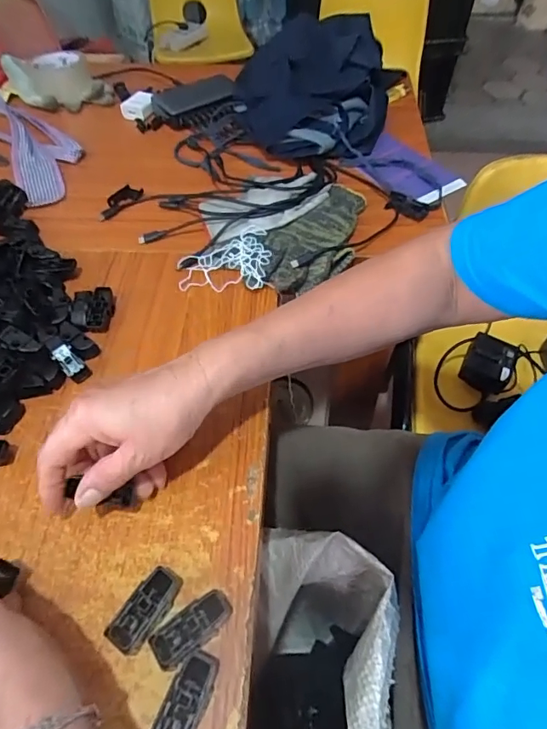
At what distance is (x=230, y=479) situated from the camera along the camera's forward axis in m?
0.387

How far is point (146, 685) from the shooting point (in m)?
0.313

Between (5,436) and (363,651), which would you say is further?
(5,436)

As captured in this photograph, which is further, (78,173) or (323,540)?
(78,173)

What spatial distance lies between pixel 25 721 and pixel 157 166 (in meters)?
0.596

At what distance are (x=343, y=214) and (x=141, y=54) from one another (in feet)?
7.890

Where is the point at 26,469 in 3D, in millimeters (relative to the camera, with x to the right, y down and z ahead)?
(-198, 84, 398)

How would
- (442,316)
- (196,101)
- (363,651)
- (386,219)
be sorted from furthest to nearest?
(196,101) → (386,219) → (442,316) → (363,651)

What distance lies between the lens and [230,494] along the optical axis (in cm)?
37.9

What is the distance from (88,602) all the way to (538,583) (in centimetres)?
28.5

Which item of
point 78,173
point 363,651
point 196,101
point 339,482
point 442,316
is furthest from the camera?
point 196,101

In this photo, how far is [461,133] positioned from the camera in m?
2.013

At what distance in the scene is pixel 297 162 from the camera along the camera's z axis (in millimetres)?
631

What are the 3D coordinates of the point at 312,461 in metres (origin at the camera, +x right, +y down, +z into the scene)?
(0.041, 0.100, 0.503)

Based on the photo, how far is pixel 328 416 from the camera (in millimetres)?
906

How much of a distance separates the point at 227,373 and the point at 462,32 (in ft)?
7.357

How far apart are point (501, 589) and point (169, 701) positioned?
0.674 feet

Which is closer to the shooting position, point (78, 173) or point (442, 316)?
point (442, 316)

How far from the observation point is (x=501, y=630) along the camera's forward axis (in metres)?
0.276

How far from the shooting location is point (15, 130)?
26.16 inches

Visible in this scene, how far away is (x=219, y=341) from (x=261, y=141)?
1.411ft

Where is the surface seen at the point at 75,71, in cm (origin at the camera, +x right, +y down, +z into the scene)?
(-30.8, -45.8, 72.9)

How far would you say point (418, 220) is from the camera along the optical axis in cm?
57.1
